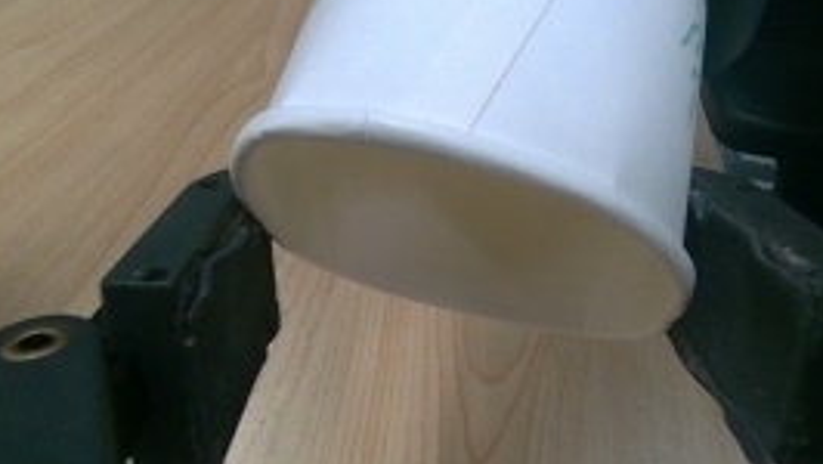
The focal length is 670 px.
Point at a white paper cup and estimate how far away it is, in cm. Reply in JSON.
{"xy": [462, 159], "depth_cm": 6.4}
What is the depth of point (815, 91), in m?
0.332
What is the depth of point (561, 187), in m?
0.064
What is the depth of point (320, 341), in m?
0.210
